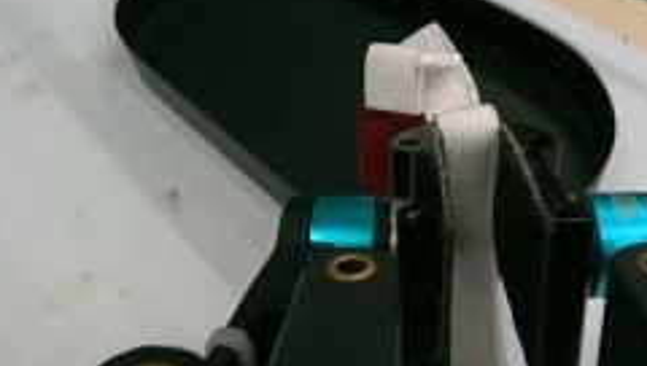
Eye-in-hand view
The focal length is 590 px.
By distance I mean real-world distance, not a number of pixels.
Q: Give me the direct distance from the spot at x=332, y=157 to the spot at x=117, y=273.
A: 0.107 m.
Q: Is the distance from the camera to the spot at x=203, y=332 smaller than the distance from the camera to the spot at x=332, y=157?
A: Yep.
Q: Next, the distance between the spot at x=187, y=216 and the spot at x=47, y=130.
A: 0.104 m.
Q: Depth of the spot at x=146, y=343 from the viewer?
A: 0.244 m.
Q: distance from the spot at x=203, y=332 to the spot at x=494, y=351?
A: 0.152 m.
